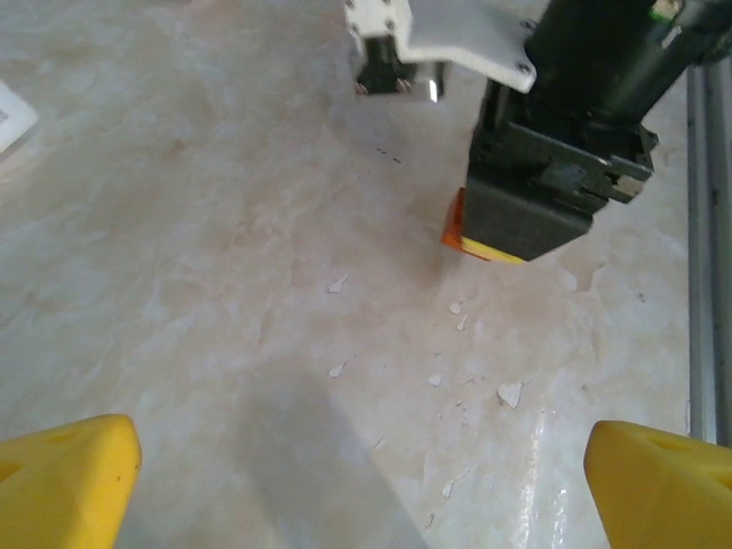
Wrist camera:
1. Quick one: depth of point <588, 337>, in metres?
0.270
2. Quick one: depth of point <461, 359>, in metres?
0.254
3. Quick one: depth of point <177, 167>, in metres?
0.301
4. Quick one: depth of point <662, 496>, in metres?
0.072
